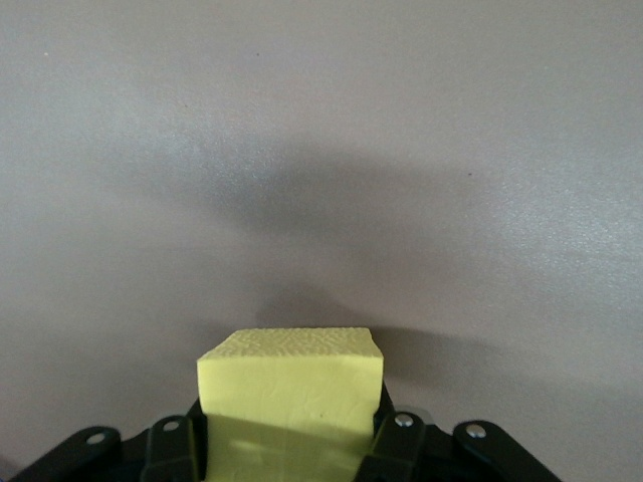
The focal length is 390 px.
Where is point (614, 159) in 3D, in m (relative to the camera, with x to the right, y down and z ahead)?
(0.119, -0.034, 0.158)

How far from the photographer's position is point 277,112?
19.4 cm

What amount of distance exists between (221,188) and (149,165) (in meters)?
0.047

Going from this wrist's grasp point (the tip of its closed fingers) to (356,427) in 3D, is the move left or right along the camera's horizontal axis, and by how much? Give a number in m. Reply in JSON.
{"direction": "right", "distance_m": 0.021}

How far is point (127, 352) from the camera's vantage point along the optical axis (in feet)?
0.762

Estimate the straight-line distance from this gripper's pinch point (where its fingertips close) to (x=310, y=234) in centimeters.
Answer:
7.1

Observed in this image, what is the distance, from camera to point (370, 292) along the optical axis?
190 mm

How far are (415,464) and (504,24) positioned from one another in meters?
0.172

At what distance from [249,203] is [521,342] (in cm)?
14.6

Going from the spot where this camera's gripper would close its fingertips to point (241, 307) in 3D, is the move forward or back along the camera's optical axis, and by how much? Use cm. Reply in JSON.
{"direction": "forward", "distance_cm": 4.5}

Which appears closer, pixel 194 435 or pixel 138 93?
pixel 194 435

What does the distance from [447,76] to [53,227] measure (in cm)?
24.1

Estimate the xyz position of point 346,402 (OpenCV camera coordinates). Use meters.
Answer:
(0.007, 0.050, 0.122)

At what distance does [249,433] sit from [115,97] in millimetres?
197

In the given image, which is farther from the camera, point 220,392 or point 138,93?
point 138,93

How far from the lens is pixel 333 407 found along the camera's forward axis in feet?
0.401

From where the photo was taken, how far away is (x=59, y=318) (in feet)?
0.801

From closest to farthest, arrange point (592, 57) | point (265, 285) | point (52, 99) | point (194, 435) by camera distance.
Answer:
point (194, 435) → point (592, 57) → point (265, 285) → point (52, 99)

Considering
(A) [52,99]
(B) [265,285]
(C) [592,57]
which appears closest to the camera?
(C) [592,57]

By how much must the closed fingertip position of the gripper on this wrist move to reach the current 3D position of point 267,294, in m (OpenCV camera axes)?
(-0.019, -0.032, 0.041)

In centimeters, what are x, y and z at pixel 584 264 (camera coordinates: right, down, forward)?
(11.1, 0.9, 16.4)

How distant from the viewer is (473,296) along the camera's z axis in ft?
0.580

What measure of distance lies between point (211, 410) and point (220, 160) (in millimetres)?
128

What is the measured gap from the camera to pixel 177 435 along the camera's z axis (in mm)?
108

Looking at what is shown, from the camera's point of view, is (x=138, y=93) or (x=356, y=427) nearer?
(x=356, y=427)

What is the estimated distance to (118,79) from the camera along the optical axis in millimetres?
218

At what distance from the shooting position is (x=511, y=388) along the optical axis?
0.176 metres
